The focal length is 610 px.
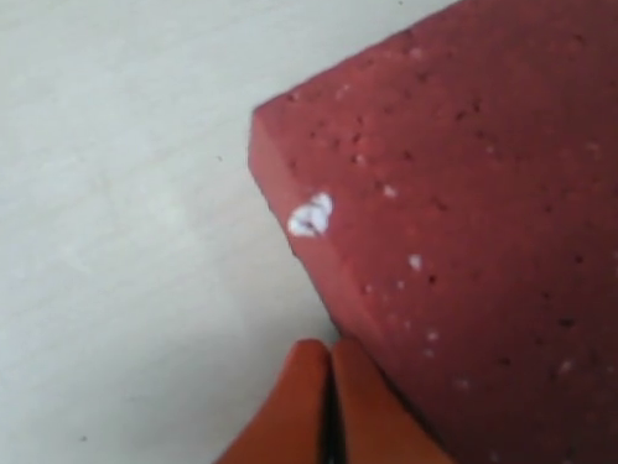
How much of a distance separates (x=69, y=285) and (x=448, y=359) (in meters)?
0.08

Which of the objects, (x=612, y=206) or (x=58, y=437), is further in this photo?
(x=58, y=437)

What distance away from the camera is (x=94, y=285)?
0.13 m

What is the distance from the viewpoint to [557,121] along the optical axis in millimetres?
100

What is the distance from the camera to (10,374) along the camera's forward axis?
12.5 cm

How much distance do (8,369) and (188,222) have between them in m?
0.05

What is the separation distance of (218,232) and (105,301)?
27 millimetres

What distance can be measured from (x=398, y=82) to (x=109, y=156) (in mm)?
64

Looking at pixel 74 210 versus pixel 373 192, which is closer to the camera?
pixel 373 192

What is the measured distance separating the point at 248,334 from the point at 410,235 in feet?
0.16

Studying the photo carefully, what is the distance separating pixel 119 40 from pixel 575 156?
95 millimetres

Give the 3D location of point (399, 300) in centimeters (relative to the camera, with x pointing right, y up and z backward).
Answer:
(1.4, -1.1, -9.6)

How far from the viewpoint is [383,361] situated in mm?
99

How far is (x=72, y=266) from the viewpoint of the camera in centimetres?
12.8

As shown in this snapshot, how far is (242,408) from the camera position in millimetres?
131

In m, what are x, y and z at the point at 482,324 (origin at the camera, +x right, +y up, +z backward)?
(0.027, -0.014, -0.094)

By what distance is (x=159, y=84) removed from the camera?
0.13m

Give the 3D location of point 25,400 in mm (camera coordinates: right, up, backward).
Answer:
(-57, -34, -125)

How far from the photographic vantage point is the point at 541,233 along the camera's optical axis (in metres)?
0.10

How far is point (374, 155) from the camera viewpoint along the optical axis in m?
0.10

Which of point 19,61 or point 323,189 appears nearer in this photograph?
point 323,189
